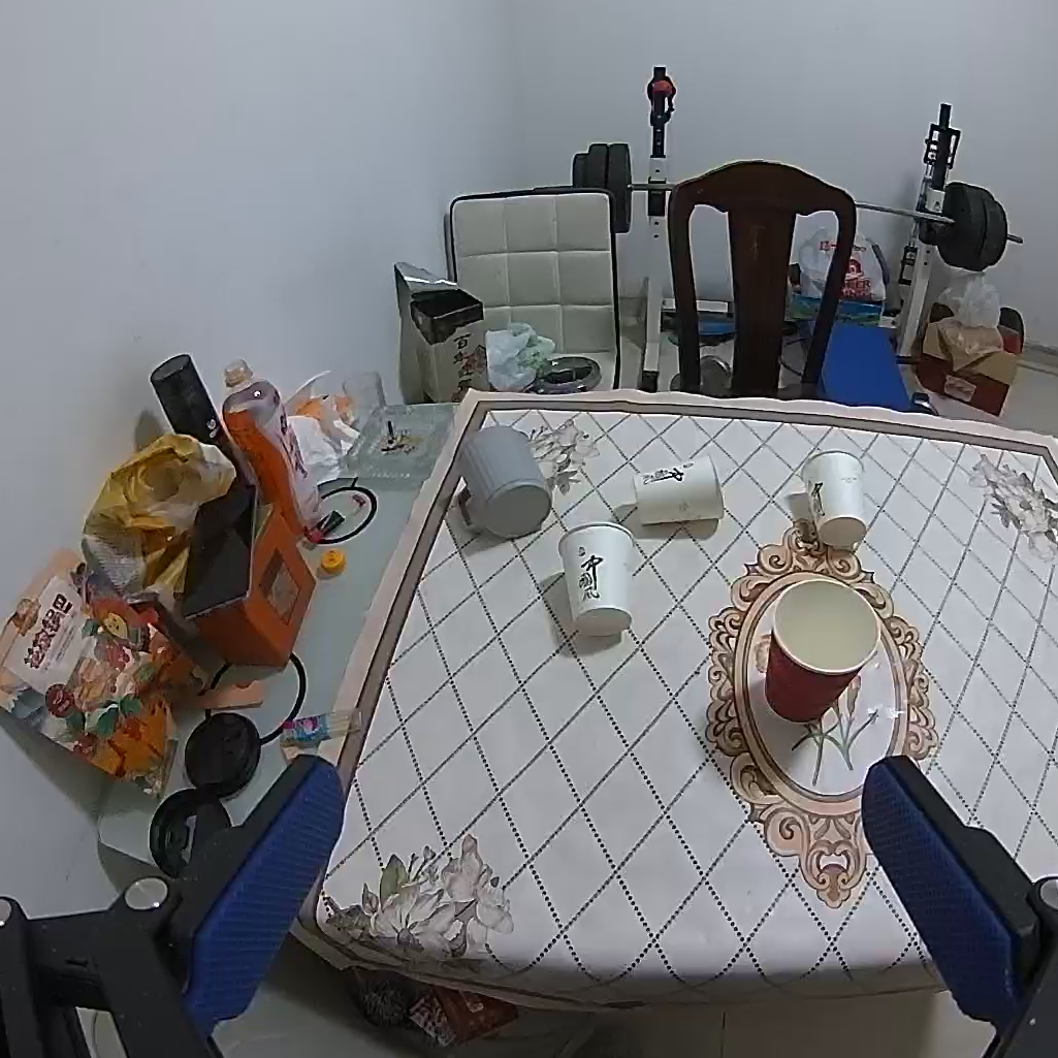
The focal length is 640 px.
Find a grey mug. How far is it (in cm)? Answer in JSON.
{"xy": [504, 481], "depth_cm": 63.4}
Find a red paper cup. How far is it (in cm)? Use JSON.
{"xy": [816, 643], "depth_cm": 45.0}
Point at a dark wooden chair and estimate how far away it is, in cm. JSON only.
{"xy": [760, 277], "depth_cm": 124.7}
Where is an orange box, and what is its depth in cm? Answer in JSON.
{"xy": [254, 597], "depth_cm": 52.6}
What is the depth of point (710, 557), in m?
0.650
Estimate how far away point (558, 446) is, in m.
0.782
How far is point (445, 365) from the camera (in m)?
1.210
